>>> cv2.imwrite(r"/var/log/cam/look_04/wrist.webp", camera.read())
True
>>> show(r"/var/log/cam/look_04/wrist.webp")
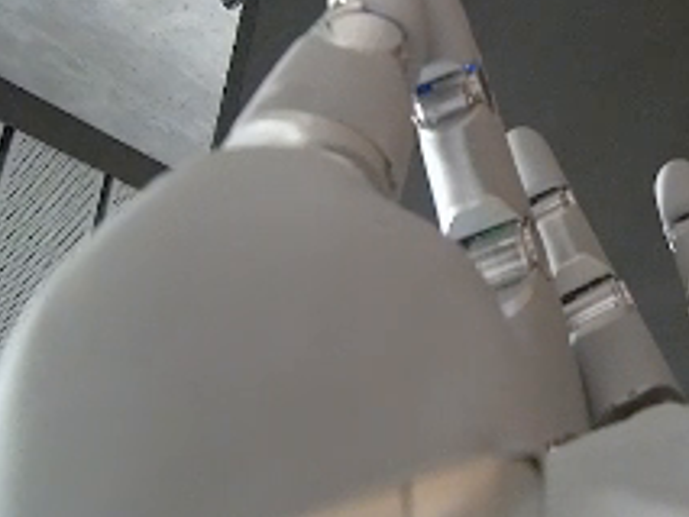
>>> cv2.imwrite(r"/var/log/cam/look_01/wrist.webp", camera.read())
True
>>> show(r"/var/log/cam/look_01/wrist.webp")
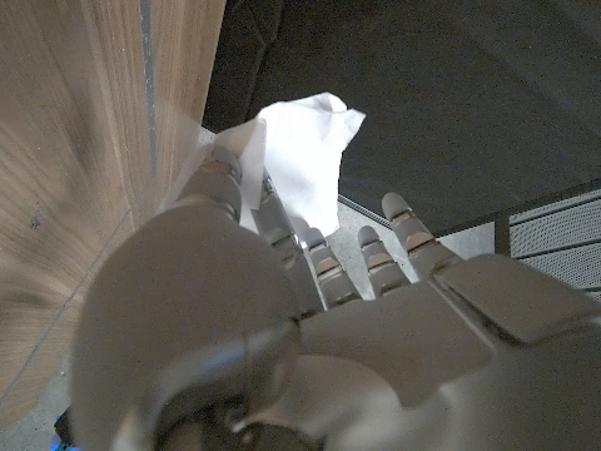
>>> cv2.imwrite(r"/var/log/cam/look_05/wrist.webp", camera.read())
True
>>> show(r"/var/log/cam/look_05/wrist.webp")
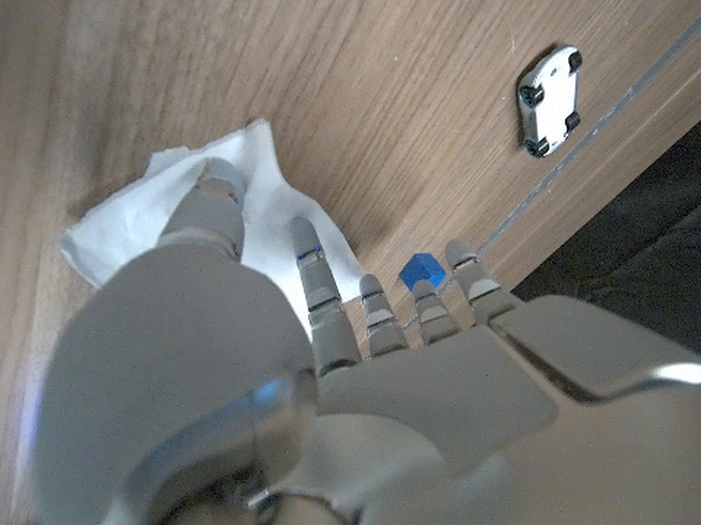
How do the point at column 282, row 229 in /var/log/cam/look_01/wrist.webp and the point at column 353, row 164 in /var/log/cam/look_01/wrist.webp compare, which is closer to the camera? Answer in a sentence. Comparing the point at column 282, row 229 in /var/log/cam/look_01/wrist.webp with the point at column 353, row 164 in /var/log/cam/look_01/wrist.webp, the nearer to the camera is the point at column 282, row 229 in /var/log/cam/look_01/wrist.webp.
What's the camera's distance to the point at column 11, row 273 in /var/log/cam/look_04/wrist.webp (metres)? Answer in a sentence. The depth at the point at column 11, row 273 in /var/log/cam/look_04/wrist.webp is 1.40 m.
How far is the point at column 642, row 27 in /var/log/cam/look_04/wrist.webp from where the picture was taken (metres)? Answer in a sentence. From the lens, the point at column 642, row 27 in /var/log/cam/look_04/wrist.webp is about 0.58 m away.
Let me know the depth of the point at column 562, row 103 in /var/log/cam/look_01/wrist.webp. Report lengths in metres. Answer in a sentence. Relative to the camera, the point at column 562, row 103 in /var/log/cam/look_01/wrist.webp sits at a depth of 0.49 m.
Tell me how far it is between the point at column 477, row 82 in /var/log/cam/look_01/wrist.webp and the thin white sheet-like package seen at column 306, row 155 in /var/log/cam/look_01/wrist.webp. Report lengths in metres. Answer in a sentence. Measured point to point, the point at column 477, row 82 in /var/log/cam/look_01/wrist.webp and the thin white sheet-like package seen at column 306, row 155 in /var/log/cam/look_01/wrist.webp are 0.52 m apart.
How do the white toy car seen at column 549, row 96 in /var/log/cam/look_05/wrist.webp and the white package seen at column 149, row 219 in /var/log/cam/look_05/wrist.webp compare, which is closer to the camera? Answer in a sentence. Comparing the white toy car seen at column 549, row 96 in /var/log/cam/look_05/wrist.webp with the white package seen at column 149, row 219 in /var/log/cam/look_05/wrist.webp, the nearer to the camera is the white package.
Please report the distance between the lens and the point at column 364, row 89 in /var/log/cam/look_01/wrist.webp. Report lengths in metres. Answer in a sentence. Seen from the camera, the point at column 364, row 89 in /var/log/cam/look_01/wrist.webp lies at a depth of 0.60 m.
